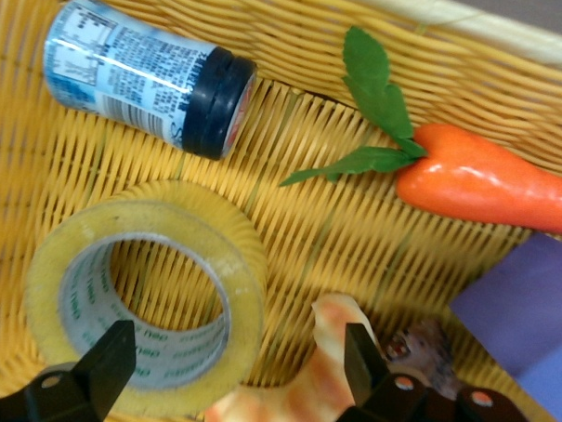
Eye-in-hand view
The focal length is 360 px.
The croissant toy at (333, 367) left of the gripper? No
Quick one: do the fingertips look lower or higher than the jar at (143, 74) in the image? Lower
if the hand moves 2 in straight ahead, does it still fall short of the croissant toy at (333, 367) No
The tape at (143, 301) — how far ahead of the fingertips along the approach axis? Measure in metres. 0.056 m
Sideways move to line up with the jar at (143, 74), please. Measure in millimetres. 38 mm left
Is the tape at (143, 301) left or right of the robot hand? Left
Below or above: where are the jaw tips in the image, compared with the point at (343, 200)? Below
